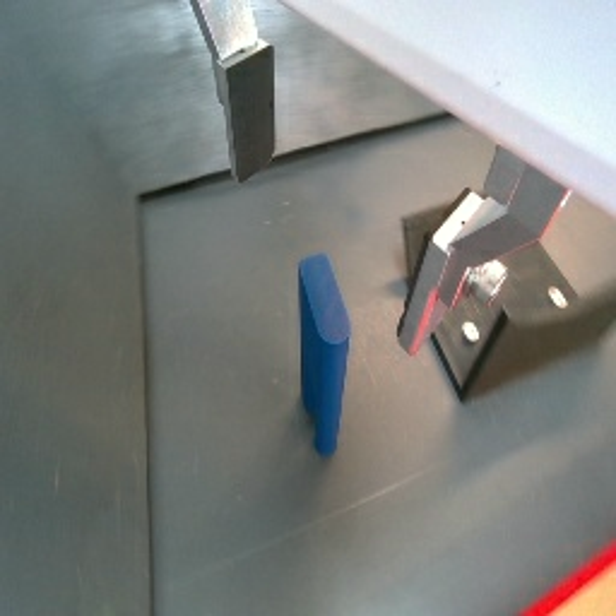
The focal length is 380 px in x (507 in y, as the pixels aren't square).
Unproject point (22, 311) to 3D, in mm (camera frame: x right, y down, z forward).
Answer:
(-161, 0, 216)

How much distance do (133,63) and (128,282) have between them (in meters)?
0.157

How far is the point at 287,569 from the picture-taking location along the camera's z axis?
8.41 inches

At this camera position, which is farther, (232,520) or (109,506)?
(232,520)

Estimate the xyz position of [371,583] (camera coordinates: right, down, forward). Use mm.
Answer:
(40, 115, 210)

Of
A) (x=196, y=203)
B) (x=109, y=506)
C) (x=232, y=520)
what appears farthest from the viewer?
(x=196, y=203)

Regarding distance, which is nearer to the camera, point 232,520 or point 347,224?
point 232,520

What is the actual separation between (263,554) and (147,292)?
0.179m

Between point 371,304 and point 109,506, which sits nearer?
point 109,506

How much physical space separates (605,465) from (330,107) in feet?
1.012

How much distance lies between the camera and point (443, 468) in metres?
0.238

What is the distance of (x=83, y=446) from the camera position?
208mm

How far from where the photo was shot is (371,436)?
9.77 inches

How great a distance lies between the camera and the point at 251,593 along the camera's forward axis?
20.8 cm

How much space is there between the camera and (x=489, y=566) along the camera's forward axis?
212 mm

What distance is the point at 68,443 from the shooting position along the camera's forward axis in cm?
20.3

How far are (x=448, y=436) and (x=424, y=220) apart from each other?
12.1 cm

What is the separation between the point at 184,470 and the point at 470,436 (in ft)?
0.613

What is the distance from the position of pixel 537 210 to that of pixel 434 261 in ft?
0.091

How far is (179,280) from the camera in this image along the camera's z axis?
0.310 m

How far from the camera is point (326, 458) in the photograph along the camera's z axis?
0.242 meters

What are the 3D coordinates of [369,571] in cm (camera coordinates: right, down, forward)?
(3.9, 11.1, 21.2)

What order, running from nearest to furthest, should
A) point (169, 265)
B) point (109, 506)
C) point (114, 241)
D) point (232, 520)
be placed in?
1. point (109, 506)
2. point (232, 520)
3. point (114, 241)
4. point (169, 265)
